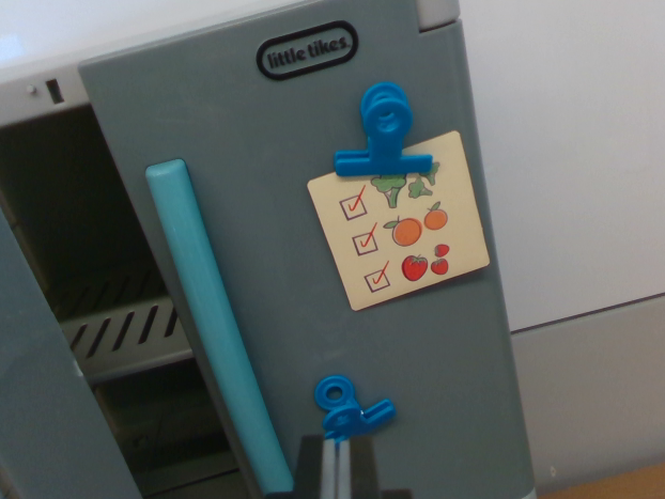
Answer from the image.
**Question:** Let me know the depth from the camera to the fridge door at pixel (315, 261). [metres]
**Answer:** around 0.337 m

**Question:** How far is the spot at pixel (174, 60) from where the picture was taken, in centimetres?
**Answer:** around 29.6 cm

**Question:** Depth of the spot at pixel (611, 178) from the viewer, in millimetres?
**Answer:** around 538 mm

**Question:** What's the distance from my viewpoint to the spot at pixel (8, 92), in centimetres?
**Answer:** around 30.9 cm

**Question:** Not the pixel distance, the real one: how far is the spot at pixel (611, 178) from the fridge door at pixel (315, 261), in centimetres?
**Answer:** around 31.7 cm

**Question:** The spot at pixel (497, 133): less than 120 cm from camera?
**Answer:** yes

